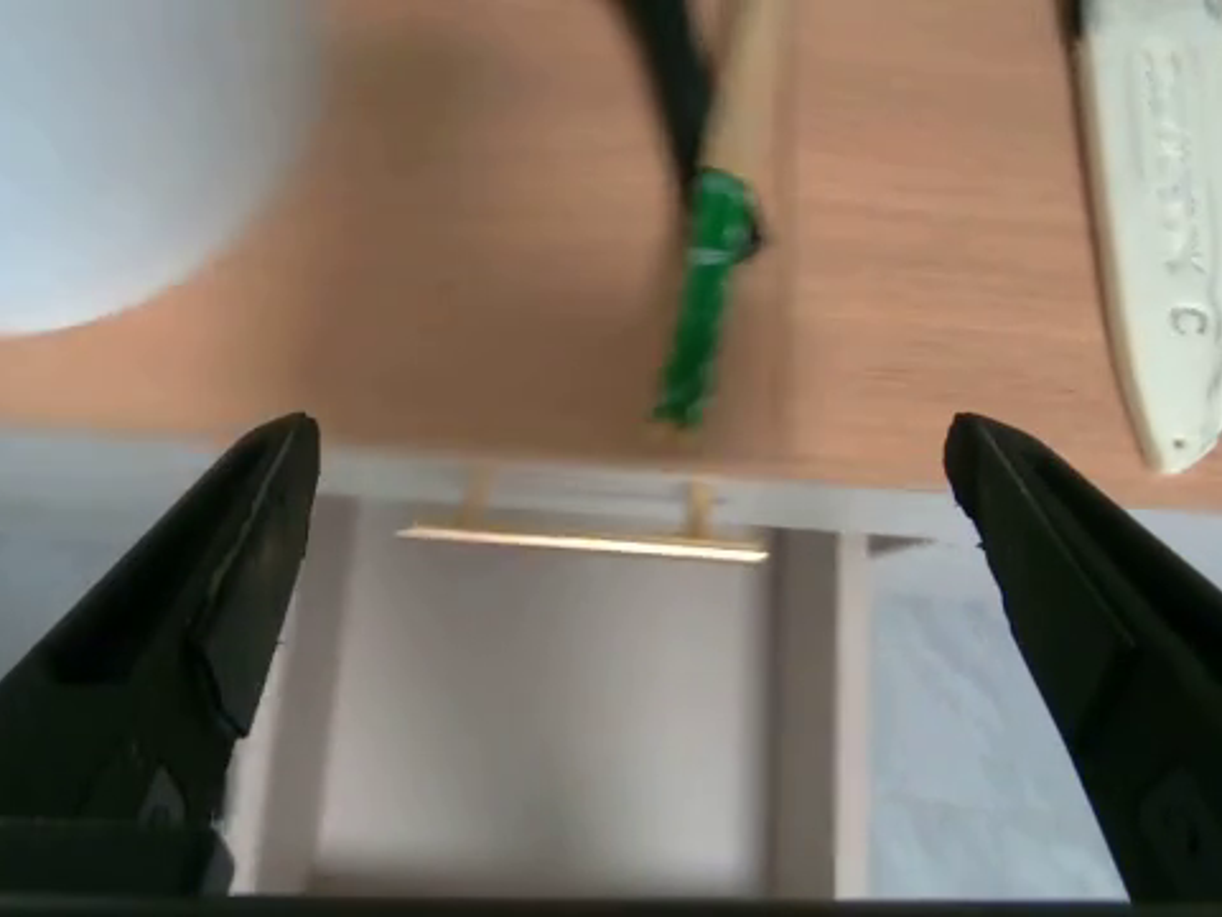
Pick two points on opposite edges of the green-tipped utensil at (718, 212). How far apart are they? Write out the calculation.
True size ~ 1.8 cm
Endpoints: (693, 208), (758, 220)
Size in the image = sqrt((758 - 693)**2 + (220 - 208)**2) = 66 px
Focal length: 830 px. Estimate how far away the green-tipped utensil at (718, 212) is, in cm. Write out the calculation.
Depth = focal length * true size / size in the image = 830 * 1.8 / 66 = 22.6 cm
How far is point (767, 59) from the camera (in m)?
0.238
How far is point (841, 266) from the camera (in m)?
0.222
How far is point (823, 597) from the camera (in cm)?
50.0
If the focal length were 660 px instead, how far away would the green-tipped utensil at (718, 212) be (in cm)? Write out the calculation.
Depth = focal length * true size / size in the image = 660 * 1.8 / 66 = 18.0 cm
